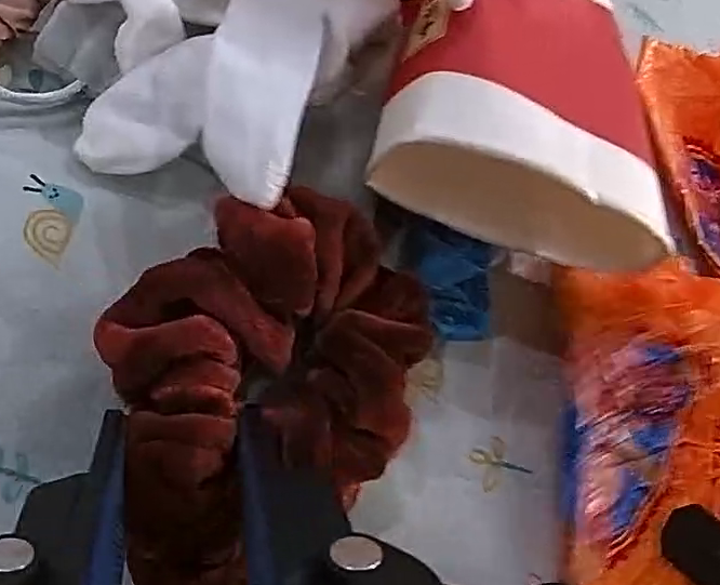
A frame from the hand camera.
depth order the spot at pixel (x=652, y=383) vs the spot at pixel (x=69, y=422) - farther - the spot at pixel (x=652, y=383)
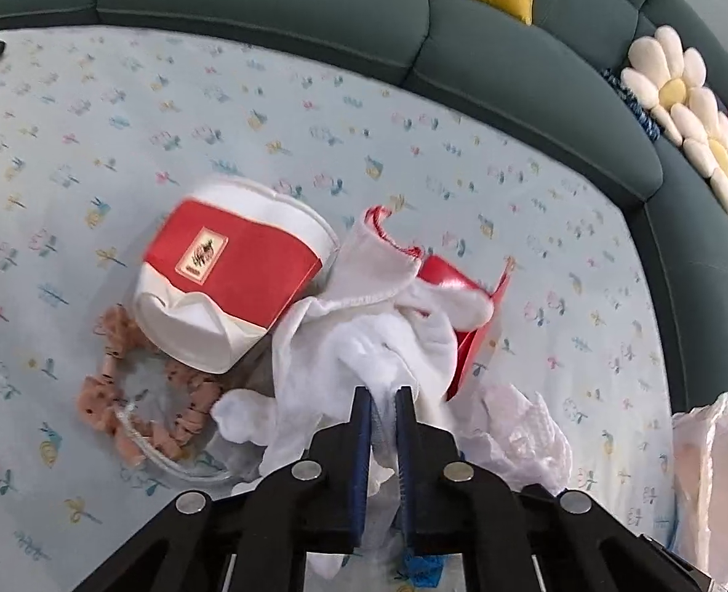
depth order the spot at pixel (x=312, y=355) vs the spot at pixel (x=226, y=134) - farther - the spot at pixel (x=226, y=134)
